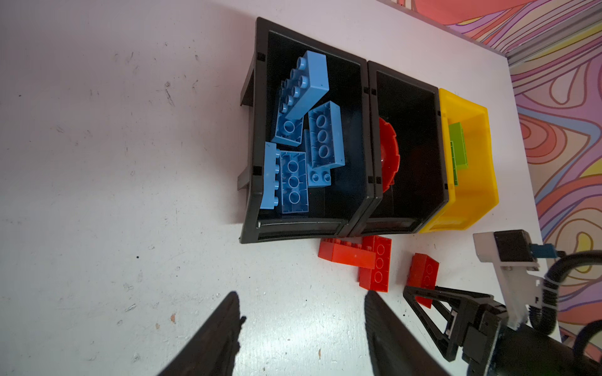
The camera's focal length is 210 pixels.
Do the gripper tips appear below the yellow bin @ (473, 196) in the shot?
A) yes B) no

A

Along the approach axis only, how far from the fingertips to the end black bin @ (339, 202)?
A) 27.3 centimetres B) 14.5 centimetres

B

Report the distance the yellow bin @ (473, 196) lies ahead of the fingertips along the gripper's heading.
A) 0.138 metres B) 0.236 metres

B

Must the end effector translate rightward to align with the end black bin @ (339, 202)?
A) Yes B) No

A

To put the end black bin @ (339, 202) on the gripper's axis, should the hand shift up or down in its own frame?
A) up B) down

B

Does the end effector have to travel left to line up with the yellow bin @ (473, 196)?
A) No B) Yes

A

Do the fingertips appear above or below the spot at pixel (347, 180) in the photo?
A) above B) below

B

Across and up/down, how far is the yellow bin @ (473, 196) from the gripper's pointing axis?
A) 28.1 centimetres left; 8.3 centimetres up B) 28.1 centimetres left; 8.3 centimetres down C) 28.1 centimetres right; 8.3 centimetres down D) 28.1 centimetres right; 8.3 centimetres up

C

